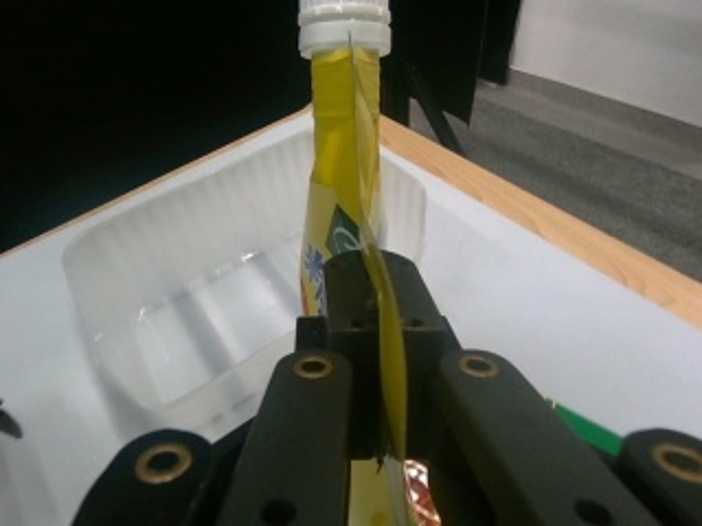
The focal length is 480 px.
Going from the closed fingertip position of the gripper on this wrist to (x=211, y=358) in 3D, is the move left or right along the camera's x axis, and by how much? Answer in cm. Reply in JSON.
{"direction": "left", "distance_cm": 10.9}

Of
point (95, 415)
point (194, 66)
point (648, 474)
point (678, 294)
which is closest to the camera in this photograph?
point (648, 474)

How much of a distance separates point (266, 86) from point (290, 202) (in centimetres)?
116.4

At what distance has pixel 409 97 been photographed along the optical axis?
1.611 m

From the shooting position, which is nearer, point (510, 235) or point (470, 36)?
point (510, 235)

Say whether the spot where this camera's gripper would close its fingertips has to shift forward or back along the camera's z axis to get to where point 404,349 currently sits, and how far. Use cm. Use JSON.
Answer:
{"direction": "back", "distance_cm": 3.5}

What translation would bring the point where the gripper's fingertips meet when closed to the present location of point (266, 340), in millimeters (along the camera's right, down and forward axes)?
(-68, 54, 253)

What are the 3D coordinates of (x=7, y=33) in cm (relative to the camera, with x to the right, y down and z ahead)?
(-72.8, -48.7, 96.3)

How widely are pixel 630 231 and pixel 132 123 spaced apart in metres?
1.369

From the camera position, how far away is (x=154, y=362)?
35.9 centimetres

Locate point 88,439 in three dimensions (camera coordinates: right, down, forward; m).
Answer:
(-0.183, 0.123, 0.320)

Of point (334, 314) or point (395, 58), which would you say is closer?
point (334, 314)

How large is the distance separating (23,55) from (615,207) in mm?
1547

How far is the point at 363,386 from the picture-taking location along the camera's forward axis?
8.0 cm

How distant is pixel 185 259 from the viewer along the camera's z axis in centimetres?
39.1

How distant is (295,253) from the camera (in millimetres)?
427

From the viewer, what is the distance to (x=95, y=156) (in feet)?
4.040

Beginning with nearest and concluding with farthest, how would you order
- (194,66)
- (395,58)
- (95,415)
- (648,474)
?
(648,474) → (95,415) → (194,66) → (395,58)

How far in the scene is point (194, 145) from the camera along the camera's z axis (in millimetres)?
1413

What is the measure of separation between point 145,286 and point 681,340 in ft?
1.304

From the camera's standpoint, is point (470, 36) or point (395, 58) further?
point (395, 58)

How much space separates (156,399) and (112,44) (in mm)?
1078

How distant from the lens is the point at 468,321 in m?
0.361

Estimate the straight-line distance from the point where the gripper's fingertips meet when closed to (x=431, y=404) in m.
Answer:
0.041

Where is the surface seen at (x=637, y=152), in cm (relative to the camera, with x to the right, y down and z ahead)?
(89.8, -34.9, 154.4)

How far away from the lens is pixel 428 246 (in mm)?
418

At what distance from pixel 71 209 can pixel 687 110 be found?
5.991 feet
